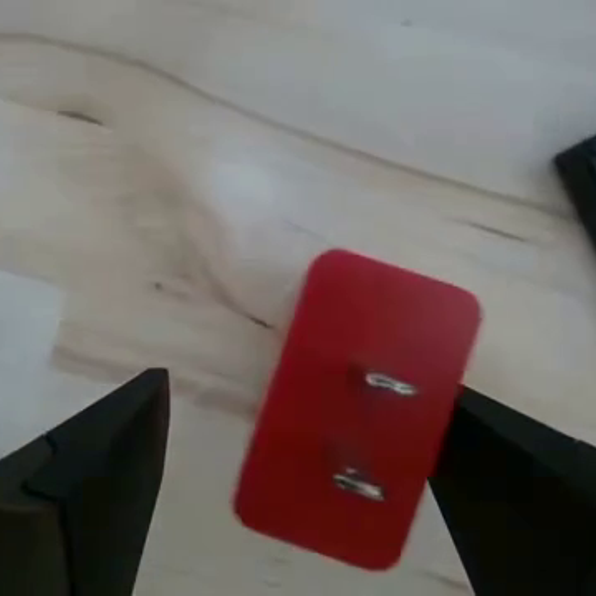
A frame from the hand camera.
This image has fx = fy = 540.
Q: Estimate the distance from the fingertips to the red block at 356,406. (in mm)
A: 28
